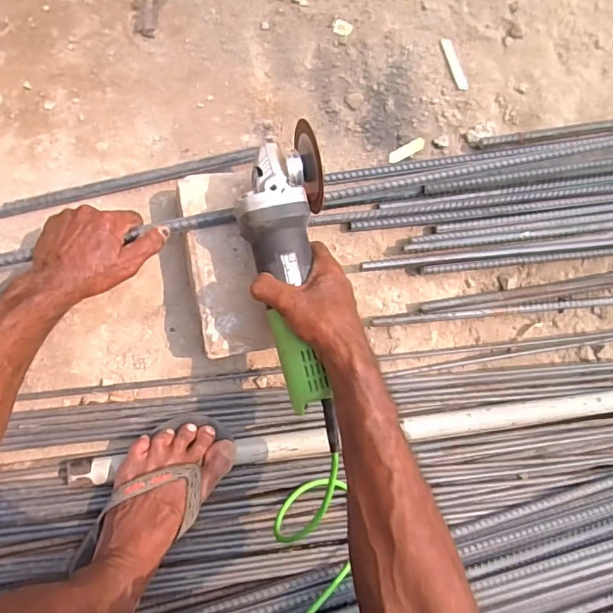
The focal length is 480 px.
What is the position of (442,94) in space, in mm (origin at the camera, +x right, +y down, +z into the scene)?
(189, -294, 671)

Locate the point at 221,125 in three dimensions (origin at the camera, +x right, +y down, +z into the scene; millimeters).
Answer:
(-111, -237, 630)

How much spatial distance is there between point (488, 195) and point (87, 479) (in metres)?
0.632

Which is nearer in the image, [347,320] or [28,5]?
[347,320]

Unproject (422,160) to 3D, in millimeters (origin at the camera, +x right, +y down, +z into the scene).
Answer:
(163, -204, 675)

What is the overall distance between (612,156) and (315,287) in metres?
0.539

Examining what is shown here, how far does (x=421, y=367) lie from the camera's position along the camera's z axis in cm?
66.6

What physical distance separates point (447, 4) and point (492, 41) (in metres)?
0.080

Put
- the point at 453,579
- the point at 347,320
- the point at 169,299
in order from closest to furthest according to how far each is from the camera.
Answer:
1. the point at 453,579
2. the point at 347,320
3. the point at 169,299

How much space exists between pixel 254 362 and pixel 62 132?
379 millimetres

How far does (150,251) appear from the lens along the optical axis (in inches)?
19.77

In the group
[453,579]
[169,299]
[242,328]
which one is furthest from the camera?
[169,299]

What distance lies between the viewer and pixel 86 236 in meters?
0.475

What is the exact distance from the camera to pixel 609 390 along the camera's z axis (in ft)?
2.242

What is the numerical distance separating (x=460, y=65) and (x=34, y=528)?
0.806m

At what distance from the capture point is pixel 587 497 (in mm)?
675

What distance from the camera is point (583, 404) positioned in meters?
0.669

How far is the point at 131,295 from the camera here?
0.598m

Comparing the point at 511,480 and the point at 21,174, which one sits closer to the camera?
the point at 21,174

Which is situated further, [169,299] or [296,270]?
[169,299]

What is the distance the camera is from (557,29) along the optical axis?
26.99 inches

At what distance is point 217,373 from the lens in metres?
0.610

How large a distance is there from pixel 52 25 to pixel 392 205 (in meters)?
0.495
